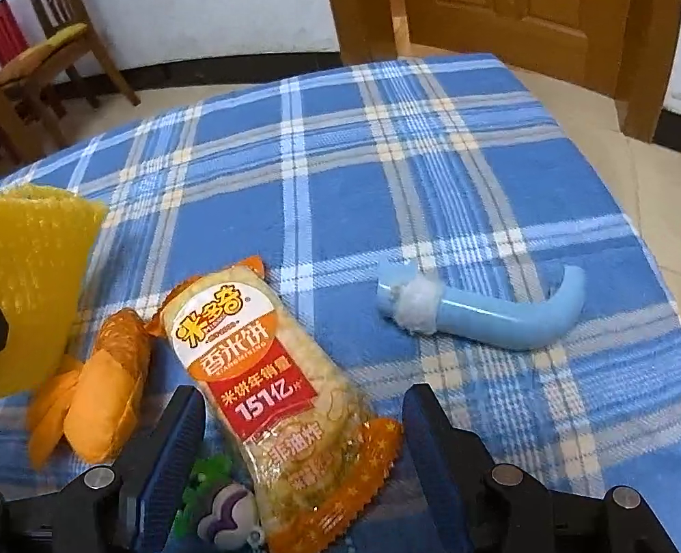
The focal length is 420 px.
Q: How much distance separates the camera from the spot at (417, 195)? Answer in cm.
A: 18.0 centimeters
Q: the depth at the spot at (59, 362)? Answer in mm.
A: 144 millimeters
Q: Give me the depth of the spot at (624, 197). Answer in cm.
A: 87.1 centimeters
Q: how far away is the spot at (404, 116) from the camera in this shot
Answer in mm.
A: 217 millimeters
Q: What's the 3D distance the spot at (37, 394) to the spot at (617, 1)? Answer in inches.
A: 57.3 inches
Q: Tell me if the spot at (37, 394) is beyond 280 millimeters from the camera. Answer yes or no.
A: No
